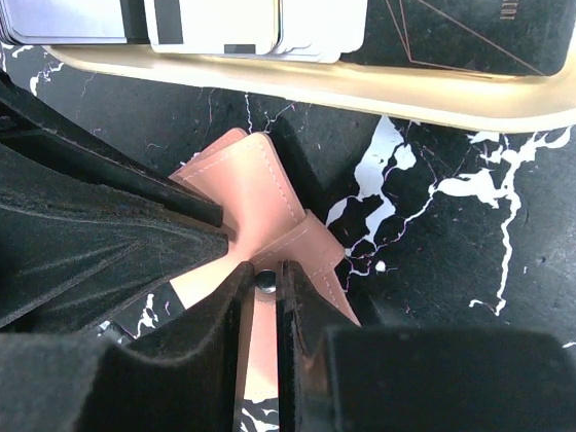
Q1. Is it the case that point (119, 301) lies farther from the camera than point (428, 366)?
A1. yep

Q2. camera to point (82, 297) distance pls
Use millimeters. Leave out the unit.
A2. 130

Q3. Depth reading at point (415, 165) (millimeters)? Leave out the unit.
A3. 135

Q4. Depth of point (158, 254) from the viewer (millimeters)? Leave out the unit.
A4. 134

